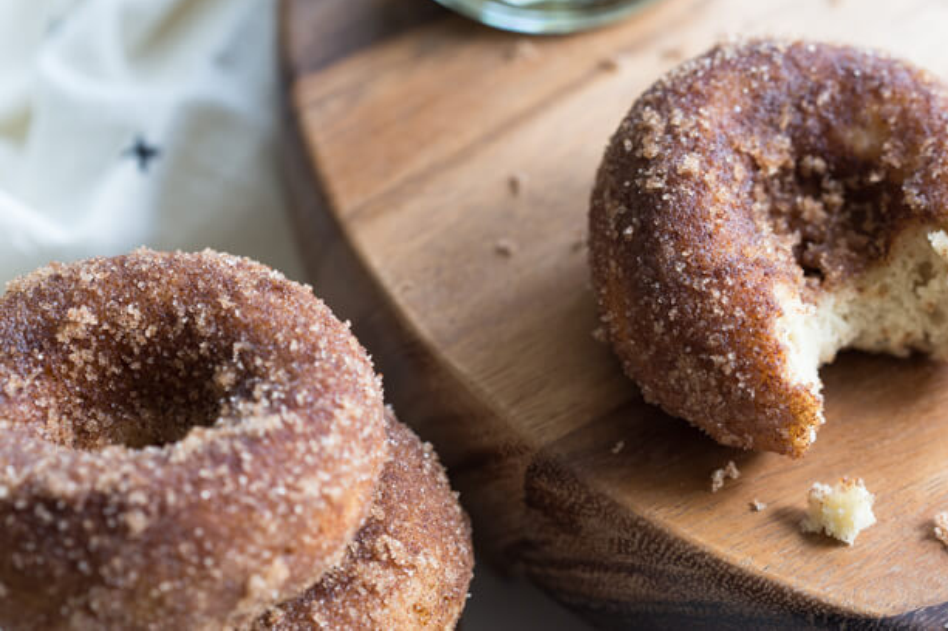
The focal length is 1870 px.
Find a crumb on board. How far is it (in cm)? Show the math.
Pixel: (838, 509)
Opposite edges: (801, 521), (874, 500)
Apparent size = sqrt((874 - 801)^2 + (521 - 500)^2) = 76 px
Actual size ≈ 1.3 cm
Depth = focal length * actual size / apparent size = 1870 * 1.3 / 76 = 32.0 cm
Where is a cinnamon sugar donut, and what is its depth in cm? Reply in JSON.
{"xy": [803, 232], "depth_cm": 33.6}
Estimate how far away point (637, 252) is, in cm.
31.9
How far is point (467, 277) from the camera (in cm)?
36.1
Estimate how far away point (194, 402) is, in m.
0.304
